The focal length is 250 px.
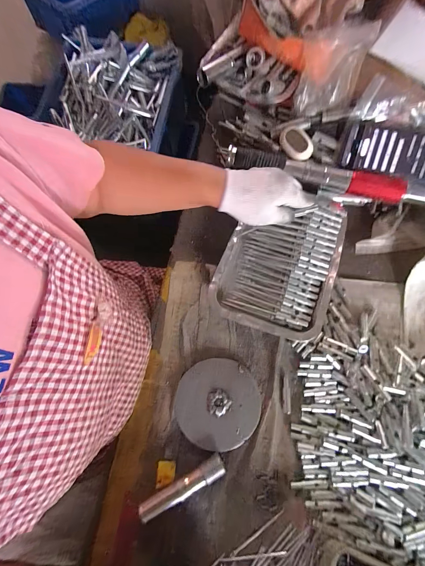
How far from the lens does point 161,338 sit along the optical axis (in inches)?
15.95

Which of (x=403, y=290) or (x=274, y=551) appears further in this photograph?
(x=403, y=290)

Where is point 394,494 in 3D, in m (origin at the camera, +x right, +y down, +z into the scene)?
(0.249, 0.292, 0.347)

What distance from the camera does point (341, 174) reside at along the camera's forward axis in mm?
428

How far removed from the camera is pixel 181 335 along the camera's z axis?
0.407 meters

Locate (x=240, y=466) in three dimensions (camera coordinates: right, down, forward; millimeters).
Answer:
(41, 267, 365)

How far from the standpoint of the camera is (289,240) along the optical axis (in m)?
0.429

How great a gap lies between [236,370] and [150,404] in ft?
0.460

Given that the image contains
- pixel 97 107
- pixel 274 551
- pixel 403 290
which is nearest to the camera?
pixel 274 551

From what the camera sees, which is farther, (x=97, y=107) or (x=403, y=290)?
(x=97, y=107)

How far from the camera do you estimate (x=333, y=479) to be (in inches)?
13.80

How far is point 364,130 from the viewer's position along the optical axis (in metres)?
0.430

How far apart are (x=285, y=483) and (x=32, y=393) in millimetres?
361

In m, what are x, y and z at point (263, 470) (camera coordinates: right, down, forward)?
(0.075, 0.274, 0.367)

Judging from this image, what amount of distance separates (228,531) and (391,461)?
248mm

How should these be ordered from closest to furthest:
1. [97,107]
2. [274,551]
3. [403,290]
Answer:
[274,551], [403,290], [97,107]

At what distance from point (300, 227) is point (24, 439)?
44.0 centimetres

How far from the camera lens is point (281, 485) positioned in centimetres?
36.5

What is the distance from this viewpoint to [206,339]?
405 mm

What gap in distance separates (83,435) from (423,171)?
0.611 m

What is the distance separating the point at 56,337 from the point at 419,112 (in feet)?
1.990

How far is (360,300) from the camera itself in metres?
0.425

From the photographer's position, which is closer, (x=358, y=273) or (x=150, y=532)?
(x=150, y=532)
